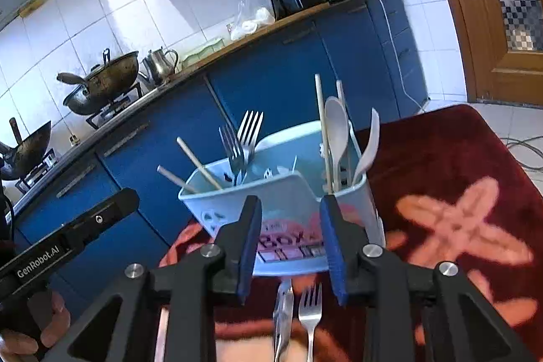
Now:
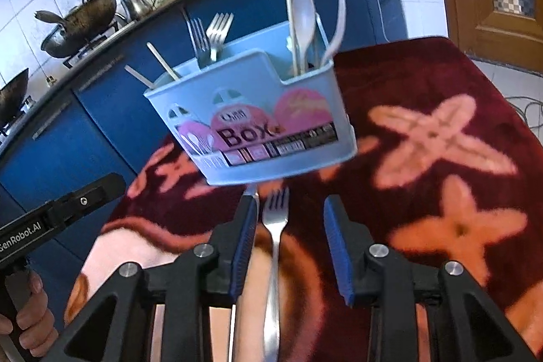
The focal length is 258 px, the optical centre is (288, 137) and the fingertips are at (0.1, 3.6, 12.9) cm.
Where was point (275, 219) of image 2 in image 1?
[310, 314]
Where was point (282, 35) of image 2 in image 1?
[315, 142]
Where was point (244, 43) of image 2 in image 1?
[276, 148]
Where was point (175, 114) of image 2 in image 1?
[210, 217]
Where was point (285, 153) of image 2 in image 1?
[318, 254]
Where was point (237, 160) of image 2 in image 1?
[272, 258]
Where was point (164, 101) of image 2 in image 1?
[199, 206]
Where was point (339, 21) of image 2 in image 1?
[372, 134]
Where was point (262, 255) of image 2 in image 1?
[298, 346]
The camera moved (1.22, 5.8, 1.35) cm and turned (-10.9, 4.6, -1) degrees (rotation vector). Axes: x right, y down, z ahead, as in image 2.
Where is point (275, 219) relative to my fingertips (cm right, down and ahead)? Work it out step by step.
Same point in image 1: (310, 314)
Lens distortion: too large to triangulate
Depth ≈ 22.1 cm
Right of the camera ≈ -1.2 cm
Down from the camera ≈ 7.2 cm
From the fingertips = (right, down, depth) - fingertips = (-1.2, 7.2, 22.1) - (0.1, 3.6, 12.9) = (-1.3, 3.6, 9.2) cm
Is that point where the fingertips would close? no
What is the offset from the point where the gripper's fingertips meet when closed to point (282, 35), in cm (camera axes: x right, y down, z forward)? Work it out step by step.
Same point in image 1: (315, 142)
Lens distortion: too large to triangulate
Depth ≈ 24.3 cm
Right of the camera ≈ -0.6 cm
Down from the camera ≈ -10.2 cm
From the fingertips = (right, down, depth) - fingertips = (-0.6, -10.2, 24.3) - (0.1, 3.6, 12.9) = (-0.7, -13.8, 11.4) cm
Is that point where the fingertips would close? no
